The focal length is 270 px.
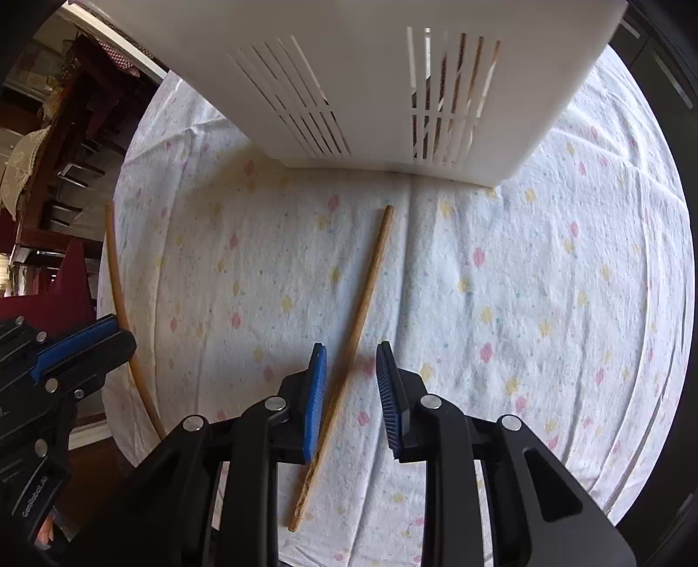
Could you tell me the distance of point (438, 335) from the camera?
12.8cm

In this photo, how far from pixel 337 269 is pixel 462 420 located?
97 mm

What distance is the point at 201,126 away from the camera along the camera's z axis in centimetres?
17.6

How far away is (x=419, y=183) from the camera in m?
0.13

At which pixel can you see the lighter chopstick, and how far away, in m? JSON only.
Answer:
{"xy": [364, 297], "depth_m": 0.137}

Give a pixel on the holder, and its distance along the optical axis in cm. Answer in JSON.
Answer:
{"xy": [375, 87], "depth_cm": 6.8}

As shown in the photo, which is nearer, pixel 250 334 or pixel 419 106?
pixel 419 106

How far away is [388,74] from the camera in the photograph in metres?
0.06

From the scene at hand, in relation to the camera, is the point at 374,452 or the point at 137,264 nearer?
the point at 374,452

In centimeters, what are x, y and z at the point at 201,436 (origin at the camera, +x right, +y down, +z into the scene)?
(-4.3, 4.4, 6.3)

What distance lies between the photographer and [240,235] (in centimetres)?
15.8

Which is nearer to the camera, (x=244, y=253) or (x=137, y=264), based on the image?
(x=244, y=253)

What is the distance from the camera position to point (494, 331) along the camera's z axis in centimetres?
12.2

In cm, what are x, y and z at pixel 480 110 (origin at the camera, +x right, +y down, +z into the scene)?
(4.4, -5.8, 6.6)

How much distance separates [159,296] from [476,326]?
217 millimetres

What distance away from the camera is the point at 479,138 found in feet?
0.27

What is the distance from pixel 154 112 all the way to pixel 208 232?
222 mm

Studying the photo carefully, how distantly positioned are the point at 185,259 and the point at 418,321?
160 millimetres

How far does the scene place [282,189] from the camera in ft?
0.50
